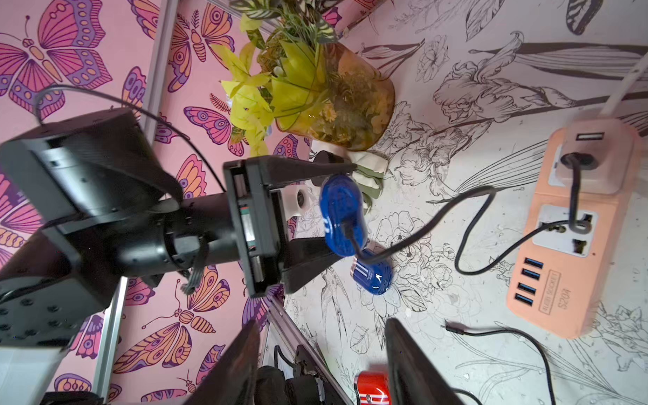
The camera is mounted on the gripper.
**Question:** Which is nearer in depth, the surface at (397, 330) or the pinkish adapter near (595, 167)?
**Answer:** the surface at (397, 330)

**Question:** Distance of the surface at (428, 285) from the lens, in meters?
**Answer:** 0.321 meters

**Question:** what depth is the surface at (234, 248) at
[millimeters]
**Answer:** 186 millimeters

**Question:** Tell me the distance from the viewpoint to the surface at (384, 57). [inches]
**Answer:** 18.3 inches

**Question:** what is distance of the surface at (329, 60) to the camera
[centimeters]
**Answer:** 36.0 centimeters

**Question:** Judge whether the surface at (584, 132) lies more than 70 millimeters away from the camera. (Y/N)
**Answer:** Y

